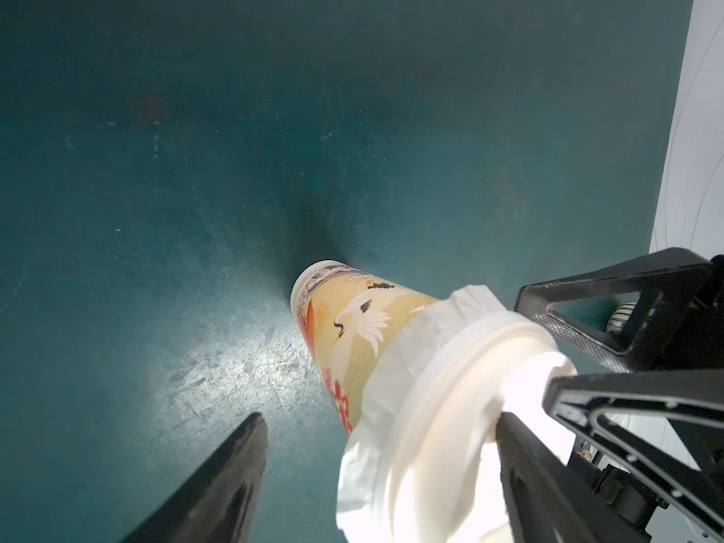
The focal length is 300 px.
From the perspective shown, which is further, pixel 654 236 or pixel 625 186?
pixel 654 236

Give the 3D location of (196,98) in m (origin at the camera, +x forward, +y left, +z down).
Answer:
(0.187, 0.099, -0.097)

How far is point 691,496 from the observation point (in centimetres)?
9.9

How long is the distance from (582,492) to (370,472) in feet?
0.188

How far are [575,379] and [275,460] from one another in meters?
0.247

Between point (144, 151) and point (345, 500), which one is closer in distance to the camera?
point (345, 500)

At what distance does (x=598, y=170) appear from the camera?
0.385m

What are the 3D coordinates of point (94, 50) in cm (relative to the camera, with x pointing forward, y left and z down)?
(16.4, 13.8, -10.8)

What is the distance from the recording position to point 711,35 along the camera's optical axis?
1.366 feet

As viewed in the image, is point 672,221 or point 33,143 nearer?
point 33,143

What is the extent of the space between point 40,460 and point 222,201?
0.588 ft

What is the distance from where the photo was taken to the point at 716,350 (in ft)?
0.405

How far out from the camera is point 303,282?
0.736 feet

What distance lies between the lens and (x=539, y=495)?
7.4 centimetres

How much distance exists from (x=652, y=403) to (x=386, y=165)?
0.212 meters

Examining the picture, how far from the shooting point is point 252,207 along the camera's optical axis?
0.702 ft

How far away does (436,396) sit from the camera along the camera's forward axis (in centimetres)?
9.1
